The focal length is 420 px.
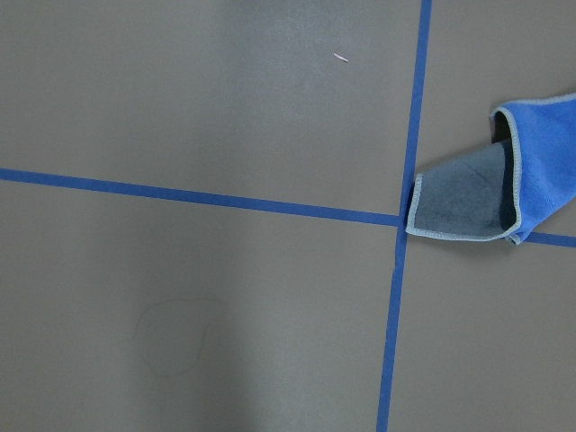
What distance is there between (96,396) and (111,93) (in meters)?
0.273

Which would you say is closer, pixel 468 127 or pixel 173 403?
pixel 173 403

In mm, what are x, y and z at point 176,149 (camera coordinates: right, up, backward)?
(-103, 59, -381)

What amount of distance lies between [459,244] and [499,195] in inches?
2.22

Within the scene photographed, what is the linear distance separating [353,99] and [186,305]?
9.59 inches

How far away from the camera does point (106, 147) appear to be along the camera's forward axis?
378mm

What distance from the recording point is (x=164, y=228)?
377mm

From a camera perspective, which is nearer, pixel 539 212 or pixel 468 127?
pixel 539 212

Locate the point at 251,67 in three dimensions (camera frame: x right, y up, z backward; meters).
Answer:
(-0.035, 0.137, -0.387)

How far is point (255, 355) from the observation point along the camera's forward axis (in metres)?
0.374

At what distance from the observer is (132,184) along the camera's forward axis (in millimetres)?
377

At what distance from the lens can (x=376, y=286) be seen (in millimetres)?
382

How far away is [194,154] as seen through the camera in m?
0.381

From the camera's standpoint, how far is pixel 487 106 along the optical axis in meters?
0.396

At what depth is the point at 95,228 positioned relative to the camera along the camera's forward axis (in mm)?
375

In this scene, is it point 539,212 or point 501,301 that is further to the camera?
point 501,301

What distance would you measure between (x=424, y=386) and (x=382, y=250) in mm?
129

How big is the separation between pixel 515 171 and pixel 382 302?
163 mm

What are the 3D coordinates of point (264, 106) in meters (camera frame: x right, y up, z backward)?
(-0.023, 0.100, -0.386)

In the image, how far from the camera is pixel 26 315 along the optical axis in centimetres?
36.8

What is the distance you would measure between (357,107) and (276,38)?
3.93 inches
